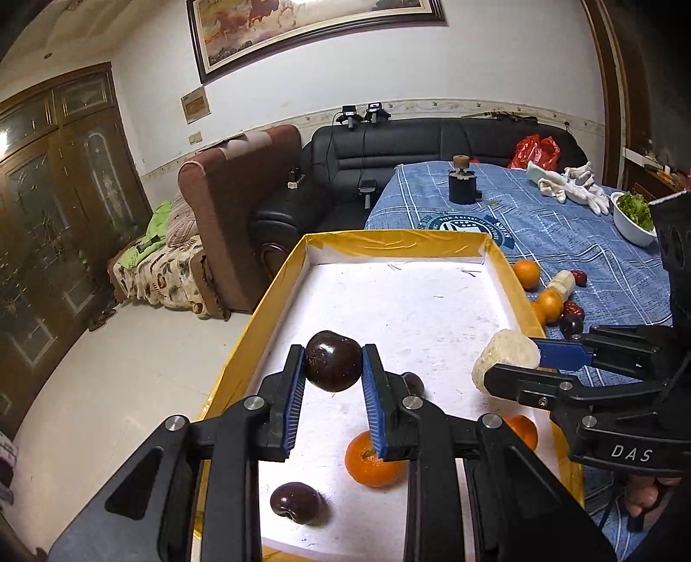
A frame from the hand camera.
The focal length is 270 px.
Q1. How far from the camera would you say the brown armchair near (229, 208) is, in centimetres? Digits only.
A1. 114.1

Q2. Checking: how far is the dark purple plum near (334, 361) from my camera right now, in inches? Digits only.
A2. 4.2

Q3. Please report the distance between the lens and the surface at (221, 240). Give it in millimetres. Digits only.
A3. 1166

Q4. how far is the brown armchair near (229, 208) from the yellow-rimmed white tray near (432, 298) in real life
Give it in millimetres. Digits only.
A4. 1120

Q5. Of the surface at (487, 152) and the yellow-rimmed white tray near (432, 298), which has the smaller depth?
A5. yellow-rimmed white tray near (432, 298)

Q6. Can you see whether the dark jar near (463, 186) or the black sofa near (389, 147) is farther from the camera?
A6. black sofa

